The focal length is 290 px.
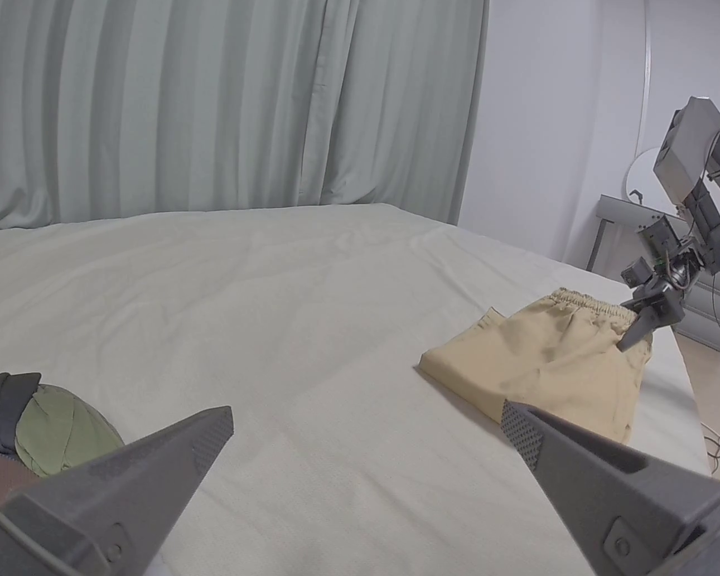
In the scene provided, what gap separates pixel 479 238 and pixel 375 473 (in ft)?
3.723

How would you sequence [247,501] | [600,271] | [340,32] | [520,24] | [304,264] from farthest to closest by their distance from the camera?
[600,271], [520,24], [340,32], [304,264], [247,501]

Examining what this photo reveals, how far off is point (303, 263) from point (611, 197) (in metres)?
2.324

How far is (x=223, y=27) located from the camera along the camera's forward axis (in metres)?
0.747

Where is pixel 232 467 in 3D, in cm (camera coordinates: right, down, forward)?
(-10.7, 15.3, 21.3)

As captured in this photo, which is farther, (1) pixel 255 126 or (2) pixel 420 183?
(2) pixel 420 183

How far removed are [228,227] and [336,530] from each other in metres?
0.846

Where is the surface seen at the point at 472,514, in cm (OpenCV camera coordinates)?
(9.2, 19.1, 19.9)

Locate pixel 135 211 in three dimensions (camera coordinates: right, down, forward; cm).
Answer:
(-80.5, -26.1, 85.3)

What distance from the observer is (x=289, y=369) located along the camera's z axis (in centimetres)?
33.3

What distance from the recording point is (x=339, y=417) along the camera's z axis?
283mm

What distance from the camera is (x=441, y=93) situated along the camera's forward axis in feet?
5.202

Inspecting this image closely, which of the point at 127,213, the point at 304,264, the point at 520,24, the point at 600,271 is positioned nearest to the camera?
the point at 304,264

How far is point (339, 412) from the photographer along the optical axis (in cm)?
28.8

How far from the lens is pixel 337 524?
186mm

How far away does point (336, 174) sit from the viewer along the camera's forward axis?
1396mm

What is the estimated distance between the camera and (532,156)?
1.781 metres

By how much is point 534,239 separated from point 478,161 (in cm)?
73.2

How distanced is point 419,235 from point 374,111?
0.781 metres

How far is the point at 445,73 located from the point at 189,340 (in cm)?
201.5

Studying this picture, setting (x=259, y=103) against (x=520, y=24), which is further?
(x=520, y=24)

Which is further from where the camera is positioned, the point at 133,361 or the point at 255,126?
the point at 255,126

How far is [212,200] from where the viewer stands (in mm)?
1047
